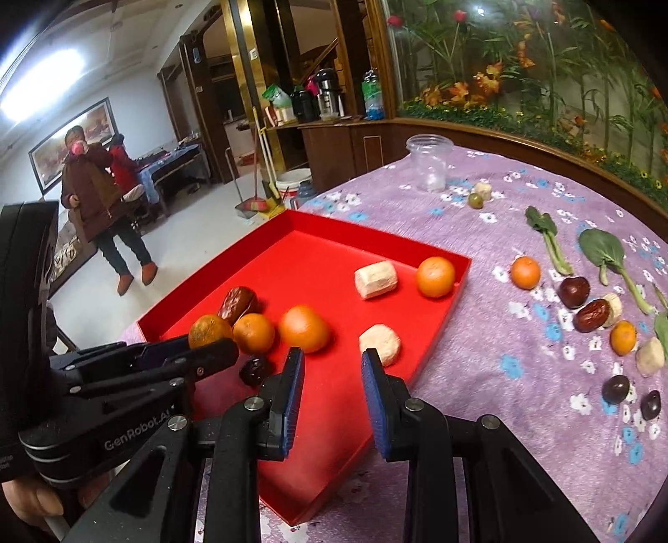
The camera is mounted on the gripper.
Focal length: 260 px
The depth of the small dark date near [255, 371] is 0.175 m.
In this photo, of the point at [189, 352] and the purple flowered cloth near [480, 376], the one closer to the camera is the point at [189, 352].
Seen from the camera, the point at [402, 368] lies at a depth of 0.175 m.
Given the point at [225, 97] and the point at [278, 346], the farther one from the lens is the point at [225, 97].
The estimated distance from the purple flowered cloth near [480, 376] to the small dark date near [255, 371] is 0.165 m.
